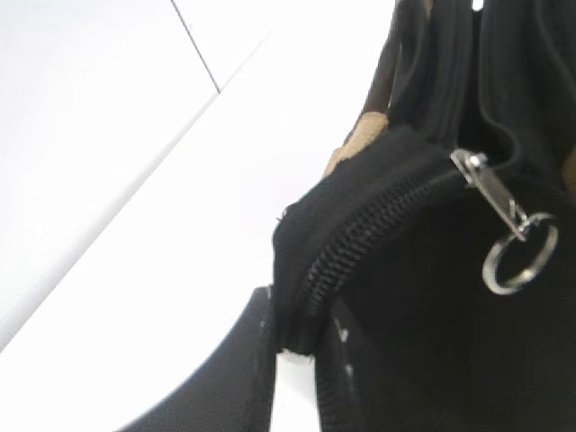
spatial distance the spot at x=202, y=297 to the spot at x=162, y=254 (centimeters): 6
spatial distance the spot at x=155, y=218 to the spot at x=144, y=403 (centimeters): 15
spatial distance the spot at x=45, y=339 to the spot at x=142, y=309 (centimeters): 7
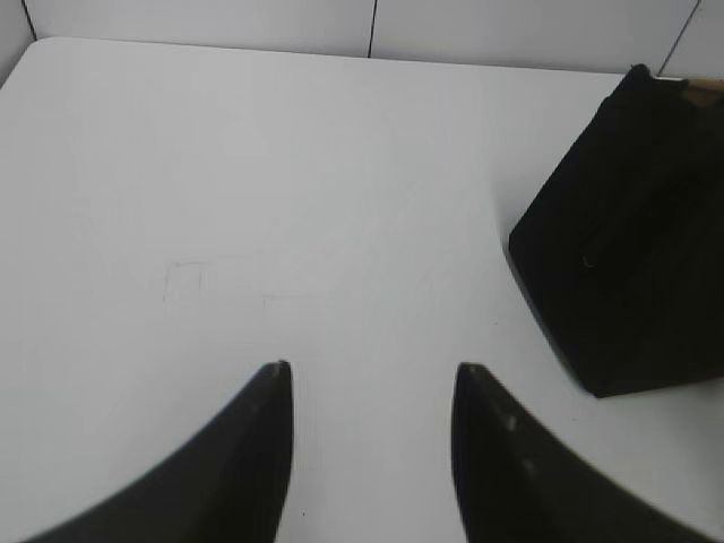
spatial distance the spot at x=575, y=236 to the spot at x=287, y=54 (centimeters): 46
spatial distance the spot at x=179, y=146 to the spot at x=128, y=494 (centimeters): 53
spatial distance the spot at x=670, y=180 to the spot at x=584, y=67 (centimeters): 47
